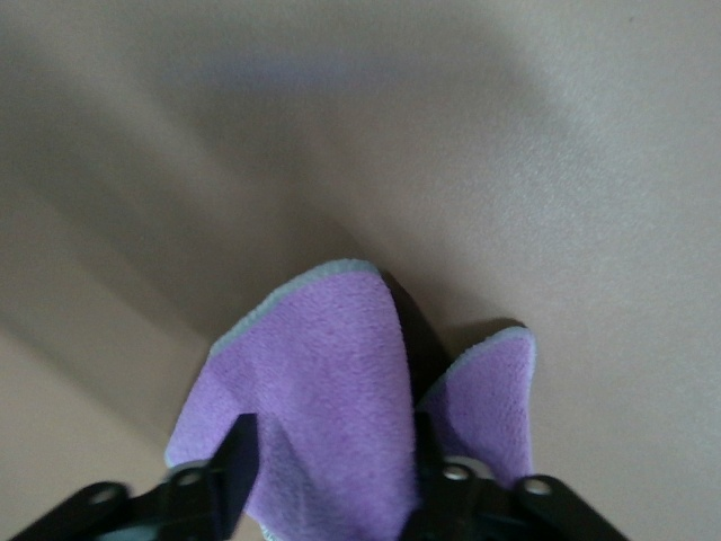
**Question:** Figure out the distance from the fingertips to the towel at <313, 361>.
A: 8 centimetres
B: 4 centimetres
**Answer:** B

